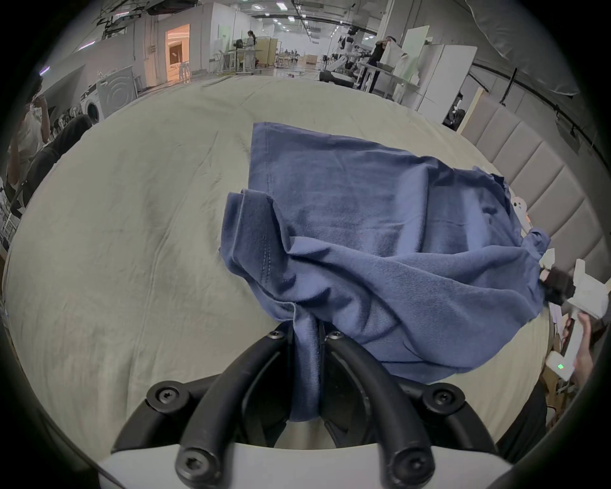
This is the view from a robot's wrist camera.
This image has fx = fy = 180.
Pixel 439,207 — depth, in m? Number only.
0.163
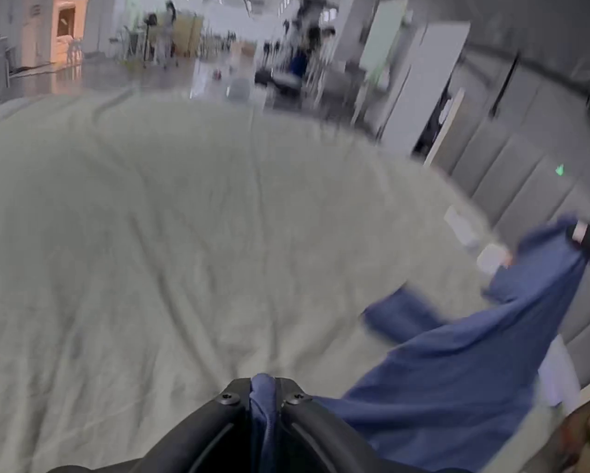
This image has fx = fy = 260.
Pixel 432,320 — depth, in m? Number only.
0.344
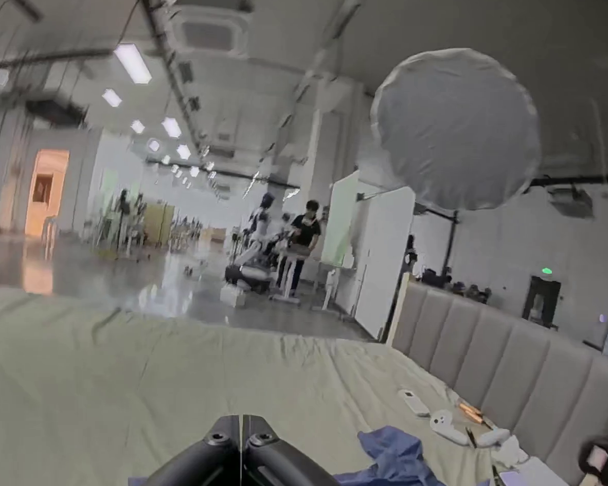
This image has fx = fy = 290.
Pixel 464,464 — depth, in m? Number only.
0.523
